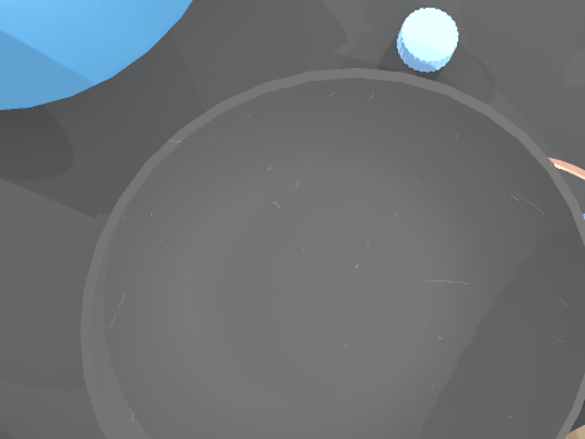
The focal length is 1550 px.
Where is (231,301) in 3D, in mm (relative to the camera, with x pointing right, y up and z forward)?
(-21, -27, 518)

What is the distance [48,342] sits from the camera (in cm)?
58.1

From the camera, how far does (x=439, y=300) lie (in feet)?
1.73

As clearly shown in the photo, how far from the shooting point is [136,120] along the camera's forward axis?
60.9 centimetres

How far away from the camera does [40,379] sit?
577mm

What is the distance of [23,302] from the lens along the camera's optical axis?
0.58m

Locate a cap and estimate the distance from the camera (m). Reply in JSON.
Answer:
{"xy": [428, 40], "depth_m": 0.617}

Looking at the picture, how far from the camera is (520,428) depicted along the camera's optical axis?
1.694ft

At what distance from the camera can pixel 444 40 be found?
2.025ft

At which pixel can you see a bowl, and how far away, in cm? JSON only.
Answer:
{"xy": [341, 320], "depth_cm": 52.4}

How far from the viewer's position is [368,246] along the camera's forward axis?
520 mm
